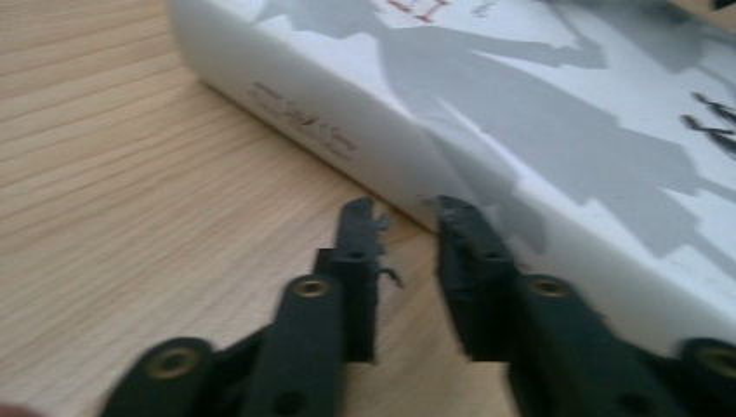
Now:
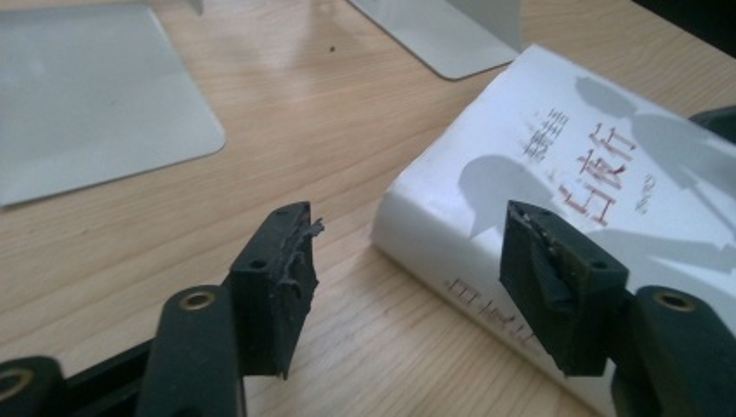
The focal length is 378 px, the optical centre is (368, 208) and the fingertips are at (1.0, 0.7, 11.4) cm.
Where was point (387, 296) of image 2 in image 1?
[204, 125]
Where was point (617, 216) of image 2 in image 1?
[446, 17]
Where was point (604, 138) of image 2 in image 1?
out of view
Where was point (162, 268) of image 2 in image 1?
out of view
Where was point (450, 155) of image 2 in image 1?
out of view
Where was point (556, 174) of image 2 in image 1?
out of view
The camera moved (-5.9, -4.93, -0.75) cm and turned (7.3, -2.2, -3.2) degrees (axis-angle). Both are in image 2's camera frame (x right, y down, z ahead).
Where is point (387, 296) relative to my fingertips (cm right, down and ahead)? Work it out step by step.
Match in image 1: (204, 125)
Lens distortion: small
Corrected for the turn = (204, 125) rotated by (-7.3, 2.2, 3.2) degrees = (228, 167)
Parallax in x = 228 - 387 = -159 px
Pixels from centre = 228 - 368 = -140 px
Depth = (focal length * move right - pixels from centre * move ahead) / parallax = (378 * (-5.9) - (-140) * (-0.75)) / (-159) = (-2230.2 - 105) / (-159) = -2335.2 / (-159) = 14.7 cm
Right of the camera = (x - centre x) * depth / focal length = (387 - 368) * 14.7 / 378 = 0.7 cm
Down from the camera = (y - centre y) * depth / focal length = (296 - 208) * 14.7 / 378 = 3.4 cm
From the fingertips = (right, down, depth) - fingertips = (0.7, 3.4, 14.7) - (1.0, 0.7, 11.4) = (-0.3, 2.7, 3.3) cm
Between the fingers? no
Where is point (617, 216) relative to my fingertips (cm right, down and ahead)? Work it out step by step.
Match in image 1: (446, 17)
Lens distortion: small
Corrected for the turn = (446, 17) rotated by (-7.3, 2.2, 3.2) degrees = (466, 77)
Parallax in x = 466 - 617 = -151 px
Pixels from centre = 466 - 368 = 98 px
Depth = (focal length * move right - pixels from centre * move ahead) / parallax = (378 * (-5.9) - 98 * (-0.75)) / (-151) = (-2230.2 - (-73.5)) / (-151) = -2156.7 / (-151) = 14.3 cm
Right of the camera = (x - centre x) * depth / focal length = (617 - 368) * 14.3 / 378 = 9.4 cm
Down from the camera = (y - centre y) * depth / focal length = (216 - 208) * 14.3 / 378 = 0.3 cm
From the fingertips = (right, down, depth) - fingertips = (9.4, 0.3, 14.3) - (1.0, 0.7, 11.4) = (8.4, -0.4, 2.9) cm
Between the fingers? no
